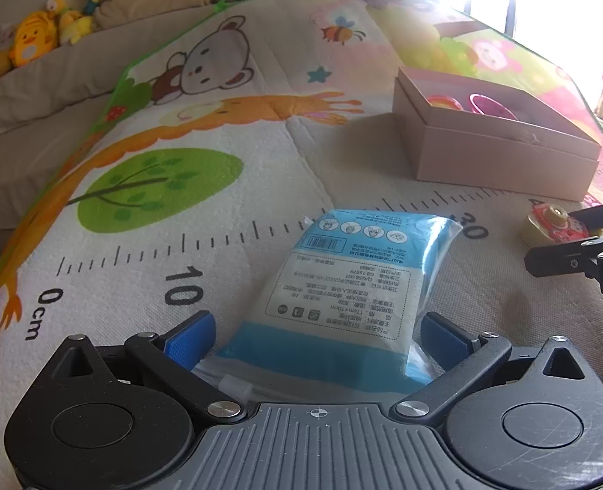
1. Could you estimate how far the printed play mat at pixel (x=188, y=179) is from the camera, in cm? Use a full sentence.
Measured from the camera, the printed play mat at pixel (x=188, y=179) is 27.1 cm away.
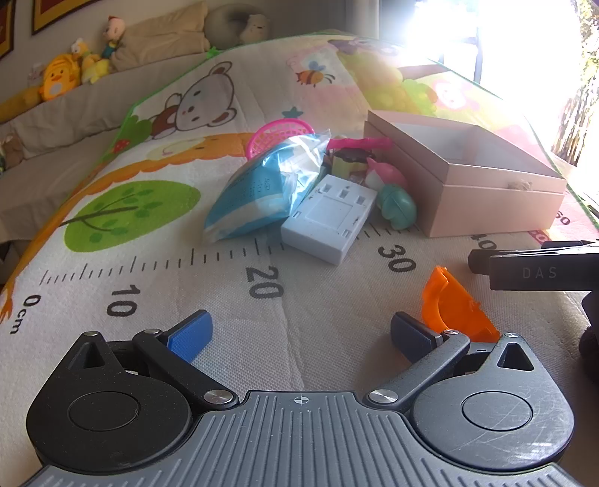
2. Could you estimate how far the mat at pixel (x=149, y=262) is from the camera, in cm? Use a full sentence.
Measured from the camera, the mat at pixel (x=149, y=262) is 19.4 cm away.
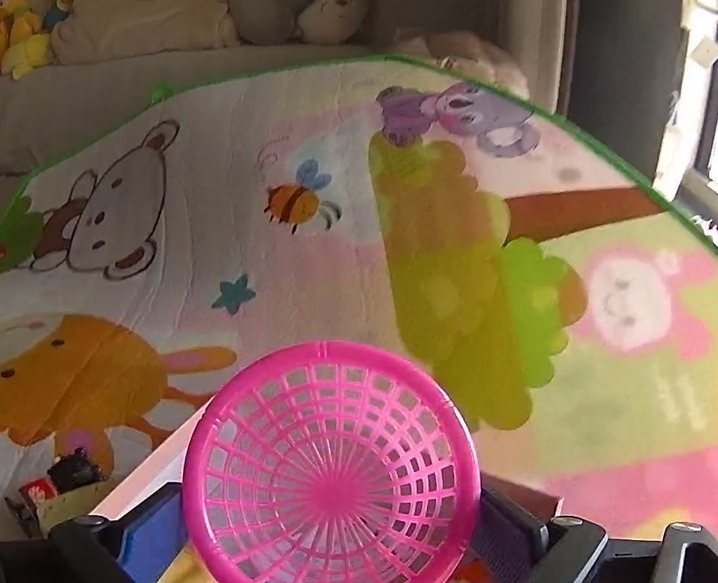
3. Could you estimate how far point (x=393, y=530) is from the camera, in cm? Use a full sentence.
Measured from the camera, point (x=393, y=530) is 12.1 cm away.
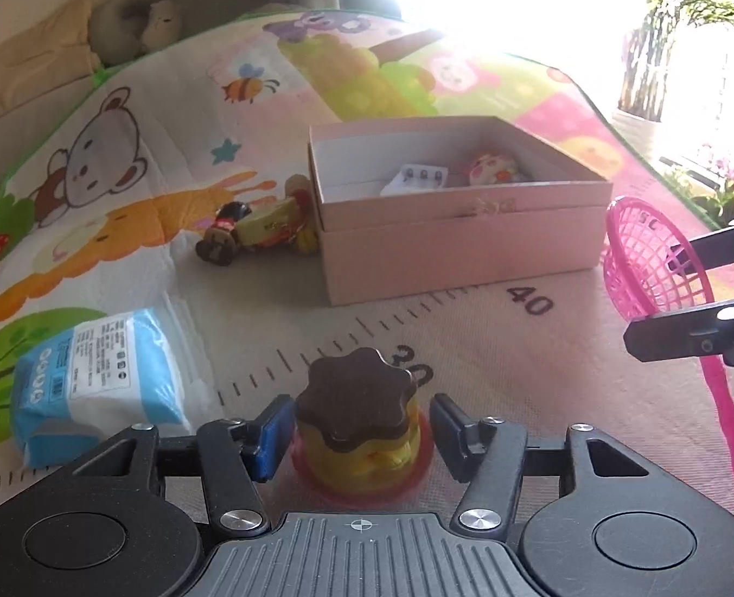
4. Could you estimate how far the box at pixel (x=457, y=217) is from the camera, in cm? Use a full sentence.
Measured from the camera, the box at pixel (x=457, y=217) is 22.7 cm away.
